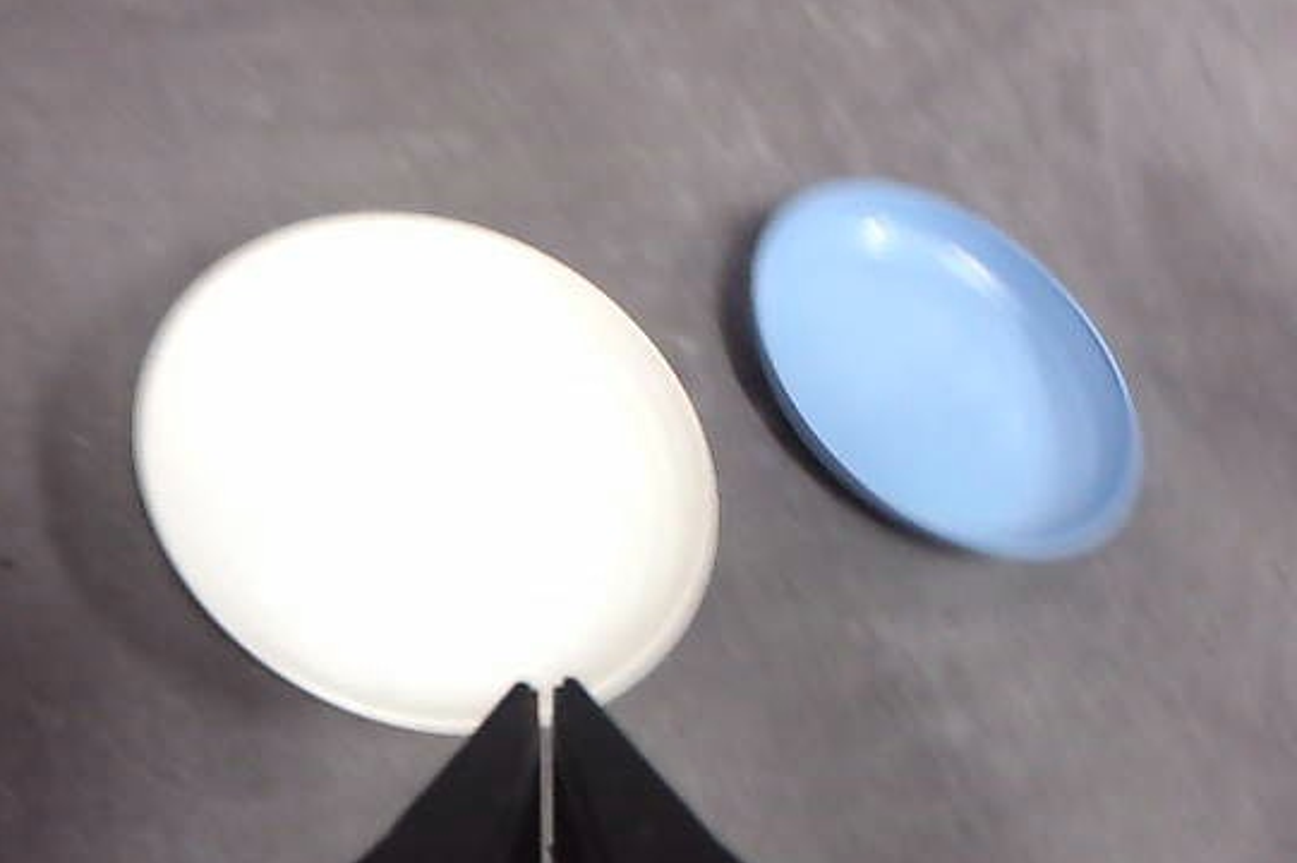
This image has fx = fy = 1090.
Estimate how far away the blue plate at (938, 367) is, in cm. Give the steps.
Physical span ≈ 20.5 cm
Opposite edges: (779, 210), (1108, 539)
Span in pixels = √((1108 - 779)² + (539 - 210)²) = 465 px
Depth = focal length × physical span / span in pixels = 1090 × 20.5 / 465 = 48.1 cm
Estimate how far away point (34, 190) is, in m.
0.398
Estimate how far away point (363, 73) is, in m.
0.488
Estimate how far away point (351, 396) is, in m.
0.398
